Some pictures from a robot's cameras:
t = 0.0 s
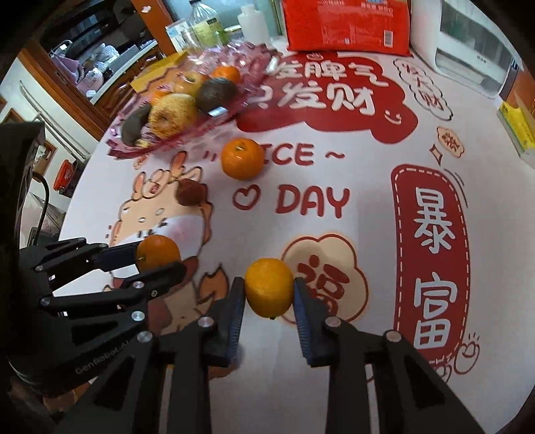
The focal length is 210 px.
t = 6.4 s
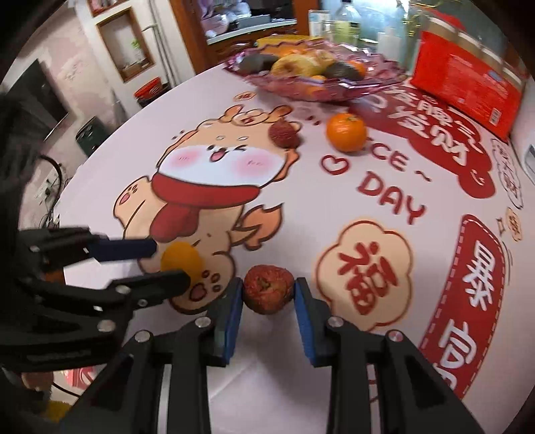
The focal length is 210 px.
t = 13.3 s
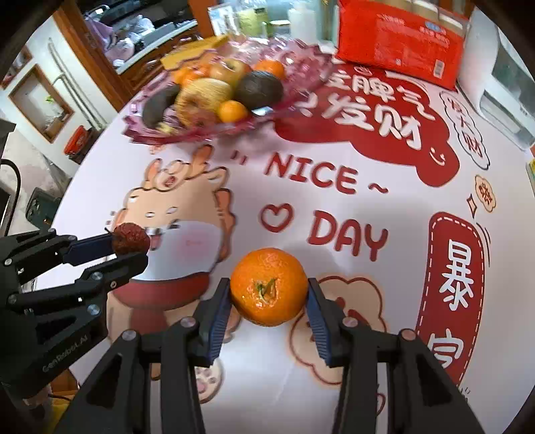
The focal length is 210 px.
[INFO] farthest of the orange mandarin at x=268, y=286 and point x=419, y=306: Point x=419, y=306
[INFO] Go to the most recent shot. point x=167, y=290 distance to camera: 17.3 centimetres
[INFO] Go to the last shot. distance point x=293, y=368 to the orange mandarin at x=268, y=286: 9.1 centimetres
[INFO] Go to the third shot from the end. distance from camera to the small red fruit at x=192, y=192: 20.0 centimetres
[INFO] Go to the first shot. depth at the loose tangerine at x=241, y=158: 18.5 centimetres
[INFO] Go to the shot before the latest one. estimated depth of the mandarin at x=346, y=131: 17.2 centimetres
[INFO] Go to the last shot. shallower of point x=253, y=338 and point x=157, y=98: Point x=253, y=338
